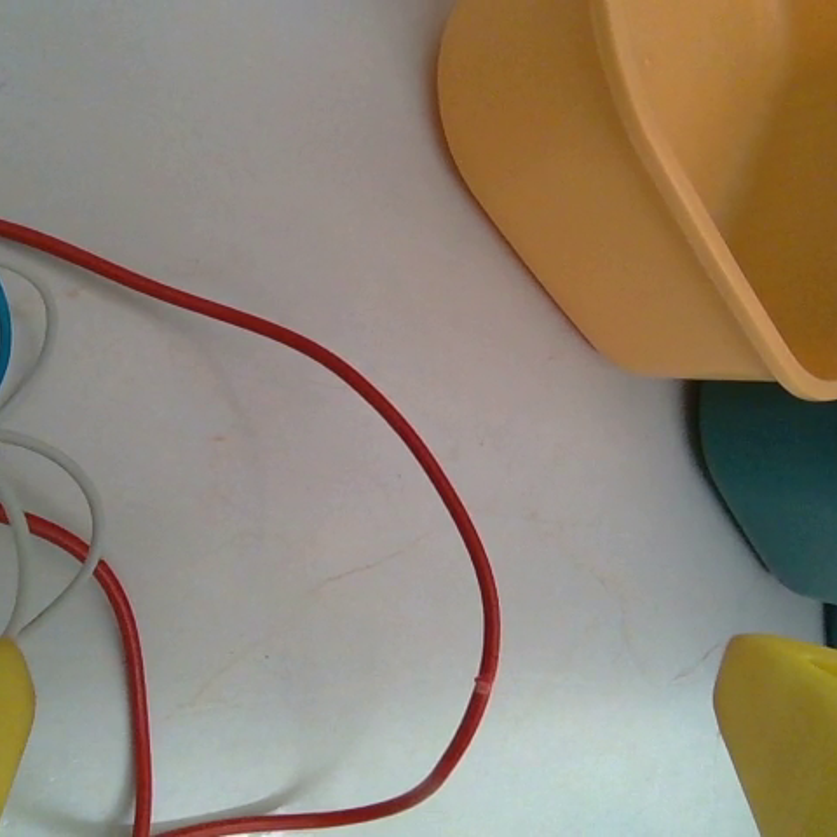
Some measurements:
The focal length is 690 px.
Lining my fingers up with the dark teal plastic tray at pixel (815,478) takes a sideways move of 6 inches to the right.
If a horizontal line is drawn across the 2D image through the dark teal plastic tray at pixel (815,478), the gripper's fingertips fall below it.
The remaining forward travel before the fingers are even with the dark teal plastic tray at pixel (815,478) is 5 inches.
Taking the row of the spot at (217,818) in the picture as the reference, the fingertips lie above it.
